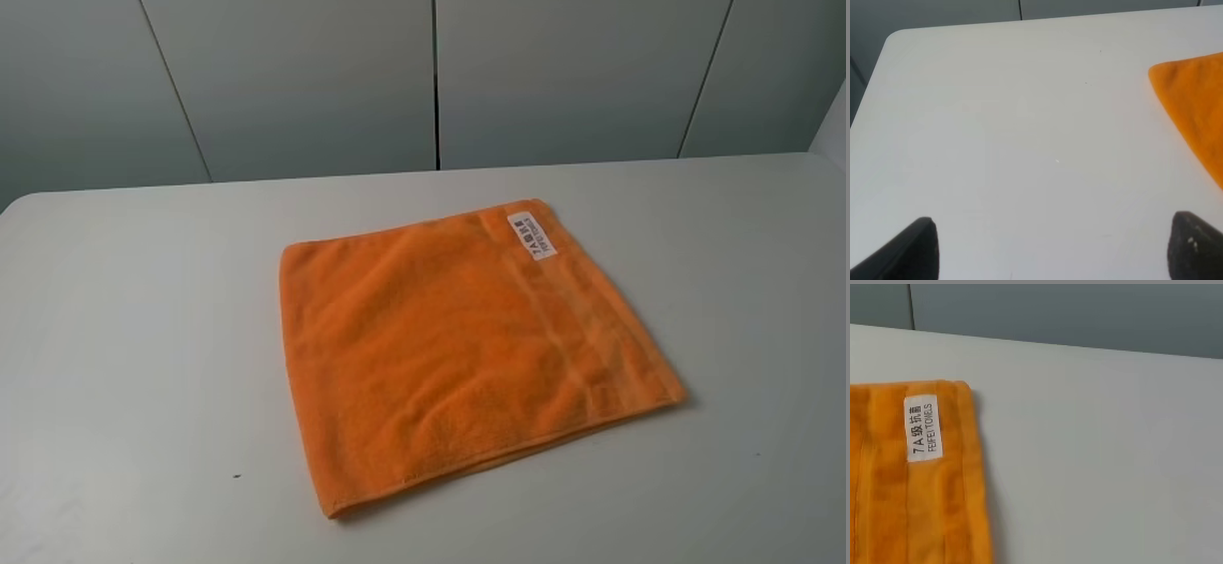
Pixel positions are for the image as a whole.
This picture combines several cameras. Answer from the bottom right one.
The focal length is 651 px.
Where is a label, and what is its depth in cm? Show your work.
Position in the image: (922, 427)
Endpoints: (906, 429), (939, 427)
Size in pixels = sqrt((939 - 906)^2 + (429 - 427)^2) = 33 px
True size: about 2.6 cm
Distance = focal length * true size / size in pixels = 651 * 2.6 / 33 = 51.3 cm
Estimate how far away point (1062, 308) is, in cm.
69.0
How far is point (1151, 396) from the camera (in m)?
0.558
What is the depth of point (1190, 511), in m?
0.478
